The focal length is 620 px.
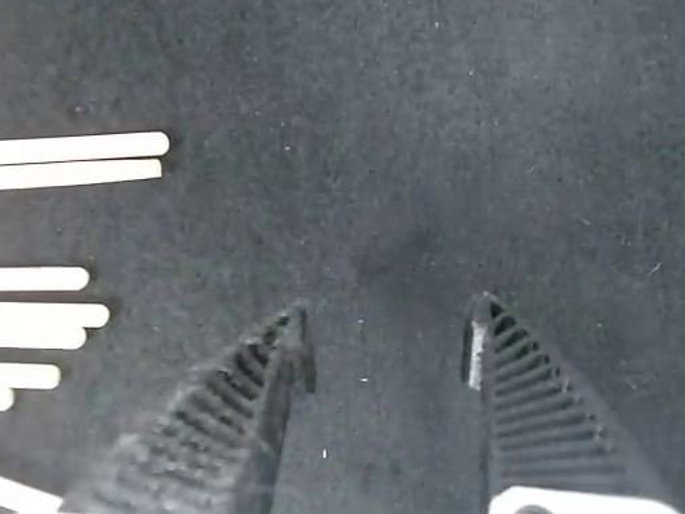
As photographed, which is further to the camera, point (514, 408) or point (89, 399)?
point (89, 399)

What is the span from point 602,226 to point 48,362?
0.15 metres

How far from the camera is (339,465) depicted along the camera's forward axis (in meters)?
0.16

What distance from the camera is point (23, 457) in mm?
165

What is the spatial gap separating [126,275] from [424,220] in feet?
0.26

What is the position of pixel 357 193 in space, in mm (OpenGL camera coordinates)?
(4, 17, -160)

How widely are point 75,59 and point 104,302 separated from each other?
0.208 ft

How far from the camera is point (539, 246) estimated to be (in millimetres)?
159

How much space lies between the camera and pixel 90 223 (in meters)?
0.16

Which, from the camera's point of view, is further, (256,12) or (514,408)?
(256,12)

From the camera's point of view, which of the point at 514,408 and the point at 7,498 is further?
the point at 7,498

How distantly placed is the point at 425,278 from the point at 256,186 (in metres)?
0.05

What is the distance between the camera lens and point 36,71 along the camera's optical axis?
16.2cm

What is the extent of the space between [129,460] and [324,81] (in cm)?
10.5

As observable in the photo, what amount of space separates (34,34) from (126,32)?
0.078 ft

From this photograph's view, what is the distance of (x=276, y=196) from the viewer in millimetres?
161

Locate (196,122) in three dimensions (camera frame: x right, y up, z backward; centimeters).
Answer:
(-3.8, 3.5, -16.1)

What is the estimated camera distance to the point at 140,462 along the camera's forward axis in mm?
91

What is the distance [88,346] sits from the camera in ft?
0.54

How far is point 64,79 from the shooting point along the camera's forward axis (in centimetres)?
16.2

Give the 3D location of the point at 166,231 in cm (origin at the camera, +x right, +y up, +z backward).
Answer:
(-4.6, 0.7, -16.2)
